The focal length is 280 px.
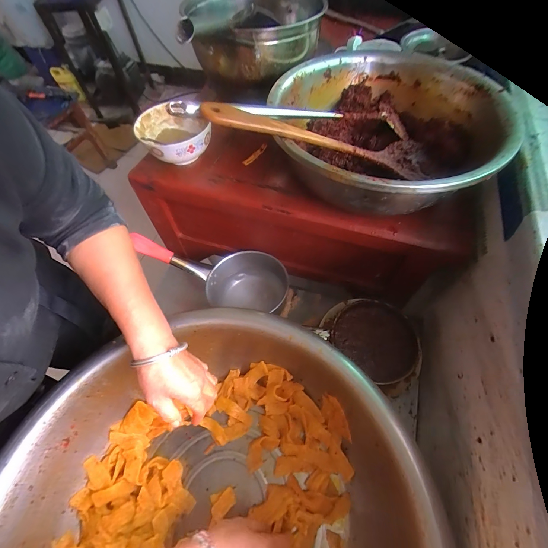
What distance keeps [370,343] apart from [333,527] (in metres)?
0.29

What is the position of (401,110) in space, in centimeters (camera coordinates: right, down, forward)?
(25.5, -32.8, 55.8)

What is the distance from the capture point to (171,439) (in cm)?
50.1

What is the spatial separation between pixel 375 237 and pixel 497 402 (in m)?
0.26

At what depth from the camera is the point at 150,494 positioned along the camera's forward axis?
17.57 inches

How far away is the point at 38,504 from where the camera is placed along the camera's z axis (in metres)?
0.39

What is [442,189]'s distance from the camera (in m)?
0.32

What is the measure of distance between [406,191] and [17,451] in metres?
0.59

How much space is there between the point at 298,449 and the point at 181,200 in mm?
492

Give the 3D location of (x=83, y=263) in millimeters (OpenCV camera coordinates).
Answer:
(-236, -14, 344)

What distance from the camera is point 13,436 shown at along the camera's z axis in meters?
0.37

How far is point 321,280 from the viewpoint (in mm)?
617

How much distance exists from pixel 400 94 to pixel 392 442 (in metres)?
0.59

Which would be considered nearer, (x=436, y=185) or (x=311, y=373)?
(x=436, y=185)

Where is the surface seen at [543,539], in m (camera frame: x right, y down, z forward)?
(0.219, 0.216, 0.226)

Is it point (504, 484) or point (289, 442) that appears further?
point (289, 442)

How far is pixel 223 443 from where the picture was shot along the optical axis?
48.6 centimetres

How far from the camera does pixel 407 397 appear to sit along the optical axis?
51.8 centimetres

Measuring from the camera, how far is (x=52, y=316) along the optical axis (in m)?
0.42

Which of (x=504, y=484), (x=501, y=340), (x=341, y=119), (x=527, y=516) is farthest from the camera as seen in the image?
(x=341, y=119)

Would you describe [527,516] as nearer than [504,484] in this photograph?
Yes

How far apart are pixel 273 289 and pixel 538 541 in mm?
511

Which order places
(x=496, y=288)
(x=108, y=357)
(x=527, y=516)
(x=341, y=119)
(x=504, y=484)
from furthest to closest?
(x=341, y=119)
(x=108, y=357)
(x=496, y=288)
(x=504, y=484)
(x=527, y=516)
